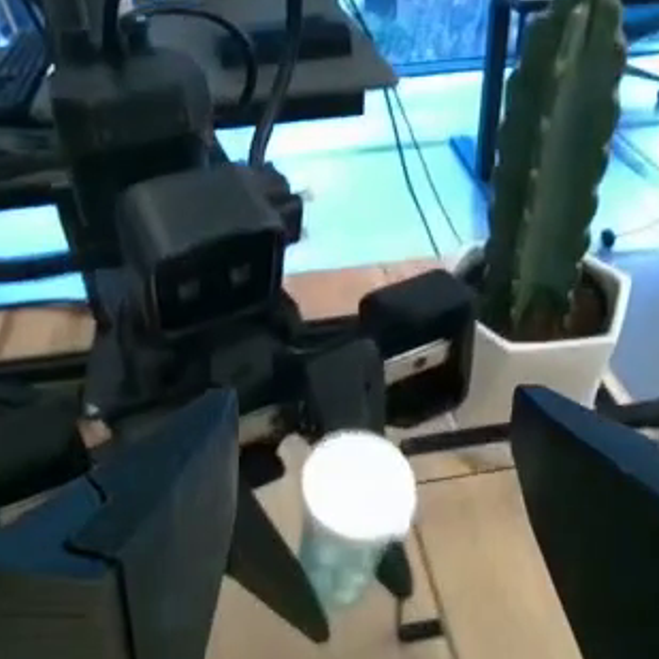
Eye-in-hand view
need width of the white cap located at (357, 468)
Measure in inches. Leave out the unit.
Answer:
1
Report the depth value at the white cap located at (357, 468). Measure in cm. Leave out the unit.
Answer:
16
